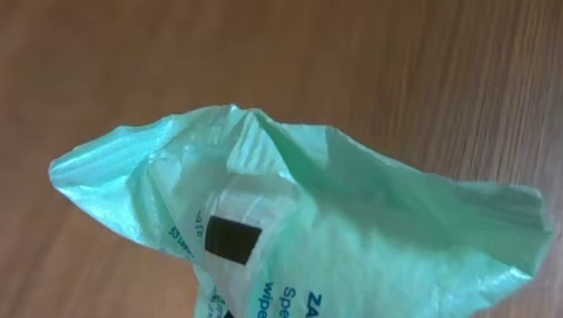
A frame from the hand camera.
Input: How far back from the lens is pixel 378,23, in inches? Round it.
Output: 10 in.
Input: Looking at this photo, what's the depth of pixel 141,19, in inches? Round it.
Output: 10 in.
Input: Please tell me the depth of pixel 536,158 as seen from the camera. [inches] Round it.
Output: 9 in.
